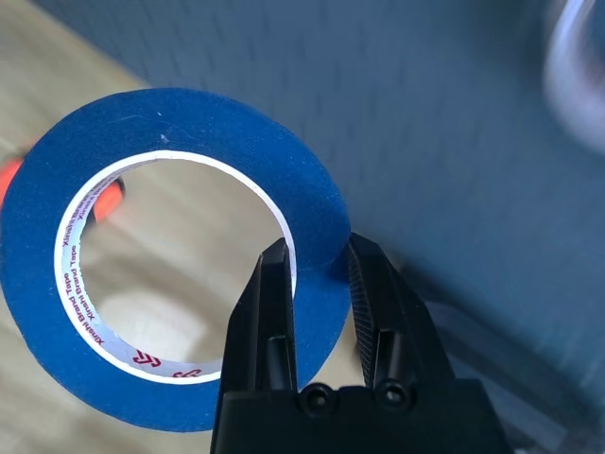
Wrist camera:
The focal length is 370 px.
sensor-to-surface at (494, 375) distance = 28.8 centimetres
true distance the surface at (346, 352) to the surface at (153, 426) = 17.1 centimetres
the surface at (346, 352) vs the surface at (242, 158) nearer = the surface at (242, 158)
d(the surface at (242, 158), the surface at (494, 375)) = 27.6 centimetres
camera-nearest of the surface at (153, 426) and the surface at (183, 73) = the surface at (153, 426)
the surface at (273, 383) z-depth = 7.7 centimetres
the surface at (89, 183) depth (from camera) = 11.8 centimetres
